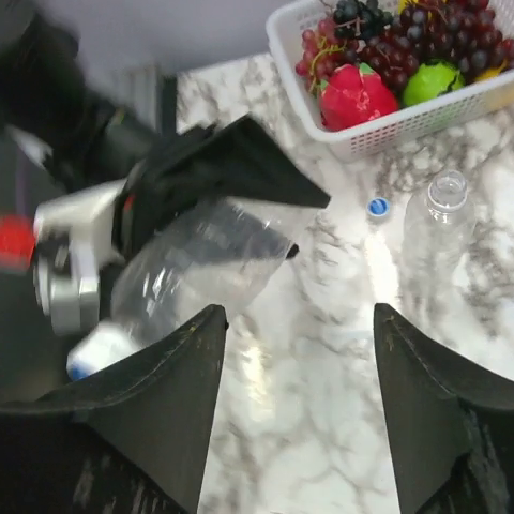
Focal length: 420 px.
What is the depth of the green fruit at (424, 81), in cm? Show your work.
Actual span ~ 7.5 cm
Edges: (403, 90), (456, 70)
Apparent span = sqrt((456 - 403)**2 + (90 - 70)**2) = 57 px
Depth = focal length * actual span / apparent span = 420 * 7.5 / 57 = 55.3 cm
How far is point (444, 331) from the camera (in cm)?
49.8
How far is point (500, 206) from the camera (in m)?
0.558
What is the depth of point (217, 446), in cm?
46.8
